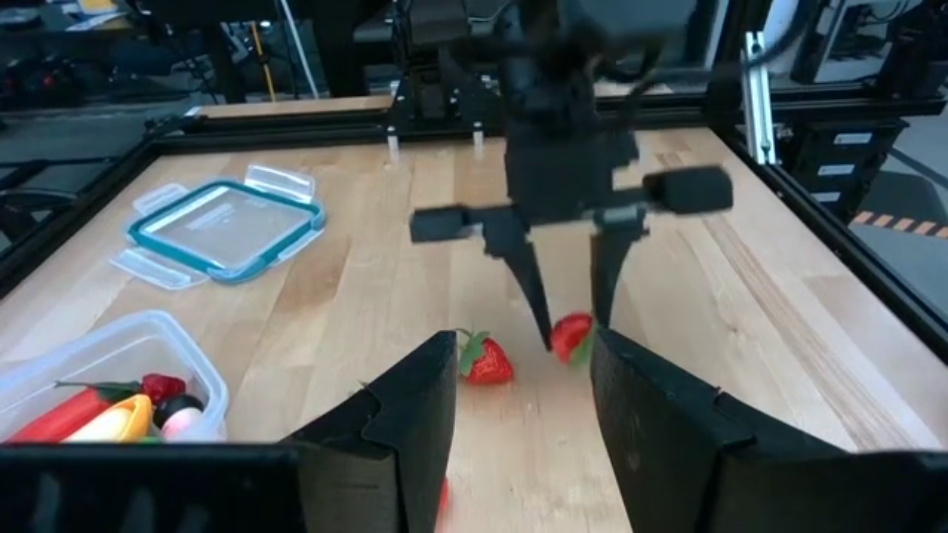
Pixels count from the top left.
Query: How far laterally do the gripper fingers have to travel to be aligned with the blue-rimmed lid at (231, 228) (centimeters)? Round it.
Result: left: 25
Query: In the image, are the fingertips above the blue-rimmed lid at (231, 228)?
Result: no
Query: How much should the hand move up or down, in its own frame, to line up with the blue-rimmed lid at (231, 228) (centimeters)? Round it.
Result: down: 6
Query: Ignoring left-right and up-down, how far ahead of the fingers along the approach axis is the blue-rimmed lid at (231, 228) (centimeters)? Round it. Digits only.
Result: 35
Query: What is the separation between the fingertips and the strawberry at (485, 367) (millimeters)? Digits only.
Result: 200
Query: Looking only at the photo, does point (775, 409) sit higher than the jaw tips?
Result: no
